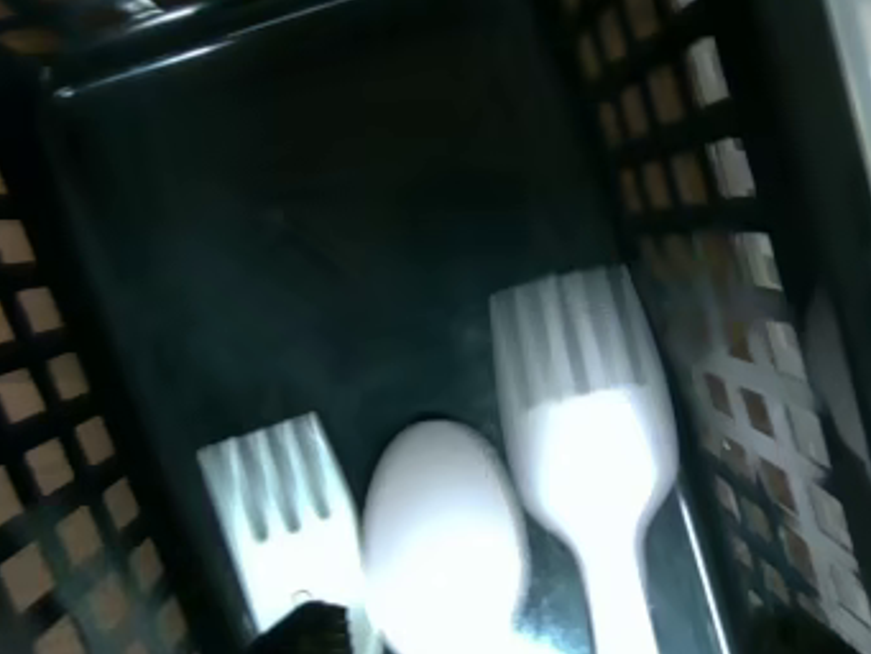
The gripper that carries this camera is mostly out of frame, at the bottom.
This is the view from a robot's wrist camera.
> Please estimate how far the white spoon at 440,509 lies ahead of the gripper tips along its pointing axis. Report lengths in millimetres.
approx. 62 millimeters
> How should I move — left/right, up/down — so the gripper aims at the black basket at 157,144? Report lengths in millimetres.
left: 72 millimeters; up: 38 millimeters
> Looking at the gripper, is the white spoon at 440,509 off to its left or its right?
left
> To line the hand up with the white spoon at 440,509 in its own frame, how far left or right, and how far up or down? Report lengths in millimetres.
left: 18 millimeters; down: 27 millimeters
